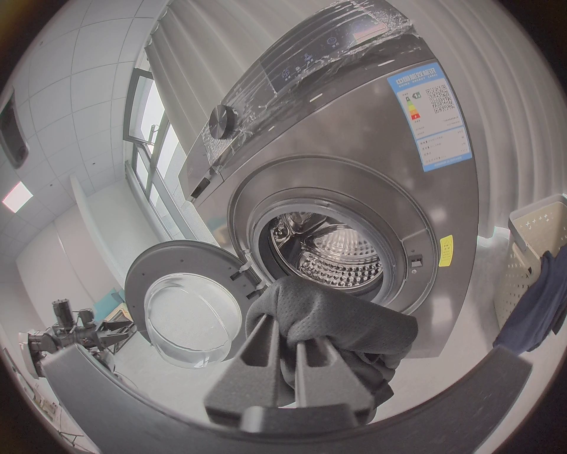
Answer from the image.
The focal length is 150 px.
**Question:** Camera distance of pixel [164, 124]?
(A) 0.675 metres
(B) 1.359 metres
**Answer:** (B)

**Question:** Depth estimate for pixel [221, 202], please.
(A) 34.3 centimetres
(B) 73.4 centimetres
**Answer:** (A)

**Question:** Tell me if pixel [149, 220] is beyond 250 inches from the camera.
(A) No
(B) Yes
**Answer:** (A)

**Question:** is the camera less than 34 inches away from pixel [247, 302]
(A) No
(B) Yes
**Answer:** (B)

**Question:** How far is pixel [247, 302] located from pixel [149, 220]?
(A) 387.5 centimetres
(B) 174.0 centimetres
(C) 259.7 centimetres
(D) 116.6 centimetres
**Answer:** (A)

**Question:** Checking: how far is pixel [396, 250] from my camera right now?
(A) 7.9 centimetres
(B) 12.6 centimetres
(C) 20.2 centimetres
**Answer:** (C)

